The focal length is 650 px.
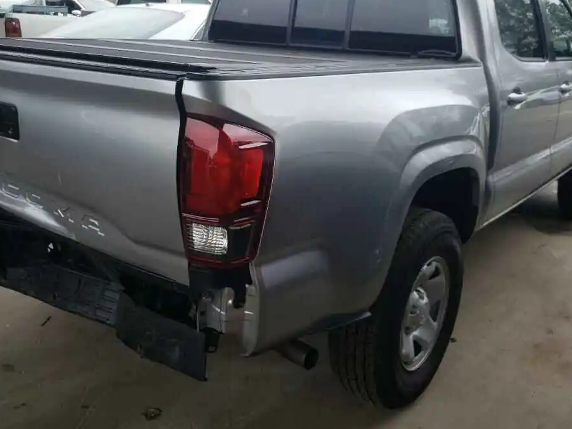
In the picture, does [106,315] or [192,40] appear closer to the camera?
[106,315]

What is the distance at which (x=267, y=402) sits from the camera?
2922 mm

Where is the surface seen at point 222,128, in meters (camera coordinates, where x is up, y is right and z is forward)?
(0.24, -0.17, 1.78)

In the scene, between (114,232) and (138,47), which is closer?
(114,232)

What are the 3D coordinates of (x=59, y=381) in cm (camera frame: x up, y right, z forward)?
(-77, -105, 297)

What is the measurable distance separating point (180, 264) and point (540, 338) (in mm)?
2435

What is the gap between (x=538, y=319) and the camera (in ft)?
12.6

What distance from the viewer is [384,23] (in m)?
3.47

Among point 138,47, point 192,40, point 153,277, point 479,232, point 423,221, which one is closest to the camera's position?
point 153,277

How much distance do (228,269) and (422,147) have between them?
1.04 m

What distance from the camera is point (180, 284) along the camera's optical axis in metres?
1.97

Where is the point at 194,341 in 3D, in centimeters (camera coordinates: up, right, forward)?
(-38, -28, 197)

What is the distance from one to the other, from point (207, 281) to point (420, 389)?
1445 mm

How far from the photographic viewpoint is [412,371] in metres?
2.86

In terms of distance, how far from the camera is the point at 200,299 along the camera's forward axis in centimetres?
194

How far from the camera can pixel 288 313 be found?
6.65 ft

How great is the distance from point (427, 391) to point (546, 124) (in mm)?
1836

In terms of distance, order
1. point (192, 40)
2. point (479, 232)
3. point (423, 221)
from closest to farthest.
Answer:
point (423, 221) < point (192, 40) < point (479, 232)

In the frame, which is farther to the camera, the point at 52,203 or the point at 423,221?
the point at 423,221

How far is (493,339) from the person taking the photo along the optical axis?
3.59 m

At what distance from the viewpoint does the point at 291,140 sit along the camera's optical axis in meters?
1.92

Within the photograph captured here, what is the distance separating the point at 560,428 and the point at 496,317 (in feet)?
3.43

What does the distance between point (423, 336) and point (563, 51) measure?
7.84 feet
